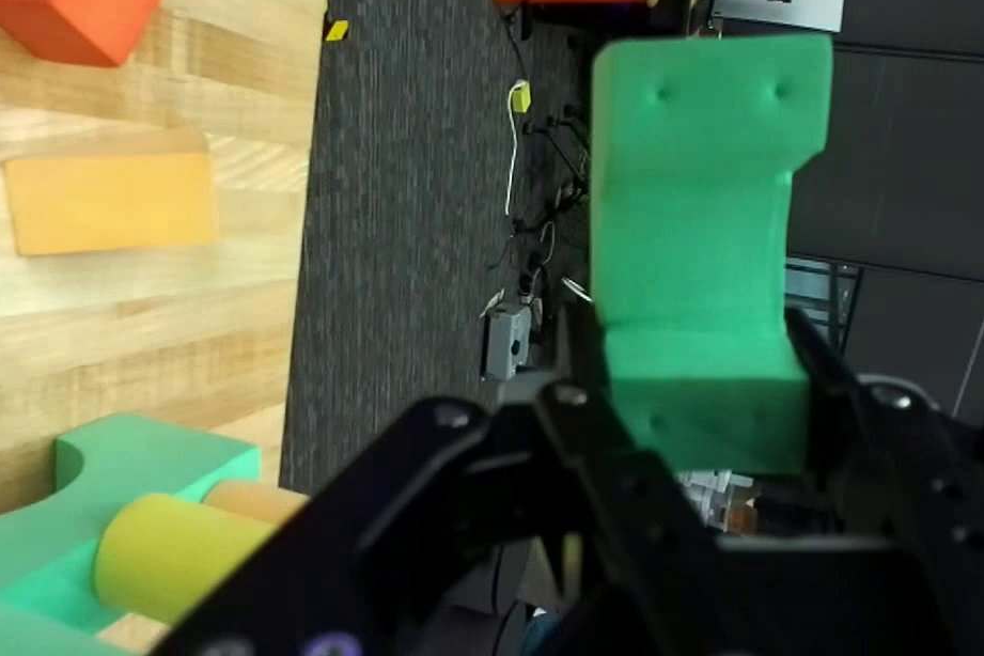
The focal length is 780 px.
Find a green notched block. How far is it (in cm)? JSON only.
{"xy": [707, 104], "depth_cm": 13.9}
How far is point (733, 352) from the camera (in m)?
0.149
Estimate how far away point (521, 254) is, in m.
4.250
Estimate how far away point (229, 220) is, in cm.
41.2
